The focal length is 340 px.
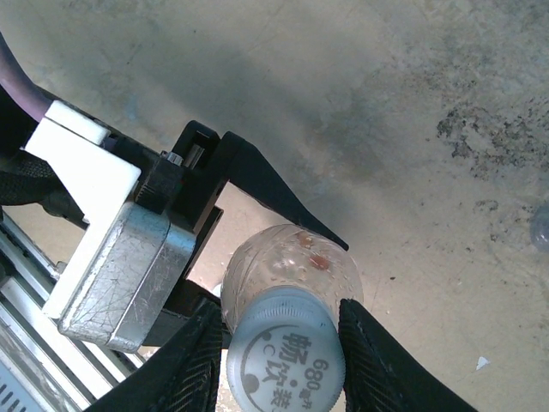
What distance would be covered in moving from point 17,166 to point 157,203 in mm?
83

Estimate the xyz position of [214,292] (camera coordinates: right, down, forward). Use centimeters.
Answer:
(-6.2, 9.0, 34.4)

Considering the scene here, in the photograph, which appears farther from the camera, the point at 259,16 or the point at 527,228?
the point at 259,16

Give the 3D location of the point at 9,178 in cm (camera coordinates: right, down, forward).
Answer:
(-10.0, -1.0, 12.6)

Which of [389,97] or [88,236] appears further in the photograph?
[389,97]

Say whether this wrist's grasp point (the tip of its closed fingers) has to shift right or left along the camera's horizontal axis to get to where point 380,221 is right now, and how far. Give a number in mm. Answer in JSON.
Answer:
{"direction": "right", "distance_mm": 105}

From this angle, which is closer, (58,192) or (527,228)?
(58,192)

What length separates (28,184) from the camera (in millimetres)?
136

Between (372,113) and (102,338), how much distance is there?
319 mm

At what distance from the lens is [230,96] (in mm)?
361

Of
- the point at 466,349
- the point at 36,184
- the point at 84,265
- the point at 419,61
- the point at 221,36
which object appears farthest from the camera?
the point at 221,36

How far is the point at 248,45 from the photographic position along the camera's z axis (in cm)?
36.3

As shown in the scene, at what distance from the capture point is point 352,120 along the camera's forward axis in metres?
0.347

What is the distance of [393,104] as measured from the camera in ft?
1.128

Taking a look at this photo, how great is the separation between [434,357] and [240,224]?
0.756 feet

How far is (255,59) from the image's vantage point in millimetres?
361

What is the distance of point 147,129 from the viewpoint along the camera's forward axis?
0.367 m

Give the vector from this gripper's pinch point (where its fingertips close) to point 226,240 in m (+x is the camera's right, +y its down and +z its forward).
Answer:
(-0.052, 0.005, 0.254)

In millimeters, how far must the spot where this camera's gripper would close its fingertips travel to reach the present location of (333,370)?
21

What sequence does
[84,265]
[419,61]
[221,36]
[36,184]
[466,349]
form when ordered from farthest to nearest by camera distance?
[221,36] → [419,61] → [466,349] → [36,184] → [84,265]

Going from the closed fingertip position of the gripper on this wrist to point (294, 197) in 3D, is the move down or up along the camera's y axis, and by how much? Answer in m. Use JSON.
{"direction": "up", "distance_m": 0.036}

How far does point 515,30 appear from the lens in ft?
1.106

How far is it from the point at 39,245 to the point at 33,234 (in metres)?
0.014

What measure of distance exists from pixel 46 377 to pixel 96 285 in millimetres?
369

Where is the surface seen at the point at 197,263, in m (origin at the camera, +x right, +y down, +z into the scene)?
(-0.080, 0.061, 0.351)

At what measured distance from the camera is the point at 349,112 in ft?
1.140

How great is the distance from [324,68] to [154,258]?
0.314 meters
